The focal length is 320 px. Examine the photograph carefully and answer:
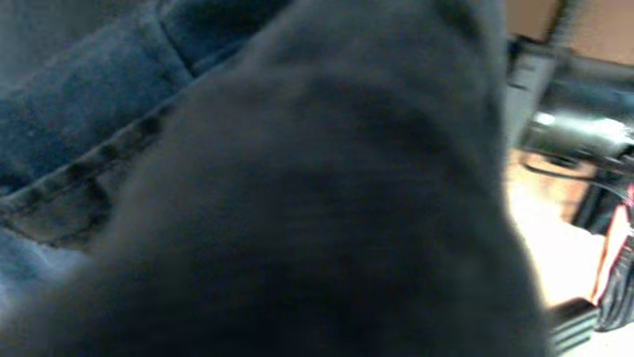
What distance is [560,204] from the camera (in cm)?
36.8

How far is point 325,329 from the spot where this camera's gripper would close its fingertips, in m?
0.045

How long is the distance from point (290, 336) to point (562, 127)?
190 mm

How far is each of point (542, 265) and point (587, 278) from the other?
0.110 meters

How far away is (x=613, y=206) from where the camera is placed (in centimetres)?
37.5

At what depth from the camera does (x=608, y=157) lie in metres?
0.173

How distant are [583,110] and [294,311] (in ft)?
0.625

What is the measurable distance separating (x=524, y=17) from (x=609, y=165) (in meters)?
0.160

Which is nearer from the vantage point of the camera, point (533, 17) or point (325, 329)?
point (325, 329)

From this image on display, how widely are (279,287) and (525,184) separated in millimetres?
361

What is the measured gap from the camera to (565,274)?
0.416 m

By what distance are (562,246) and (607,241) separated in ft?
0.280

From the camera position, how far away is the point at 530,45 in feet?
0.546

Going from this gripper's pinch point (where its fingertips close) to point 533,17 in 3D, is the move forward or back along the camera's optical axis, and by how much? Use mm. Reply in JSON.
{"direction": "forward", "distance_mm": 178}

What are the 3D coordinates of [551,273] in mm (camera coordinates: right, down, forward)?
(295, 120, 405)

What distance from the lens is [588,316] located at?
0.449 meters

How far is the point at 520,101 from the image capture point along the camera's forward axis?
0.173m

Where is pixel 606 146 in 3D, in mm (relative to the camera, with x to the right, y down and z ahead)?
(153, -17, 170)

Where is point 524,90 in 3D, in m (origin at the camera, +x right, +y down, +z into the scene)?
(0.109, -0.047, 0.170)

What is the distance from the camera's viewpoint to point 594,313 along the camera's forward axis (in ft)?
1.476

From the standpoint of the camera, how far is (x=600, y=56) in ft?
1.045
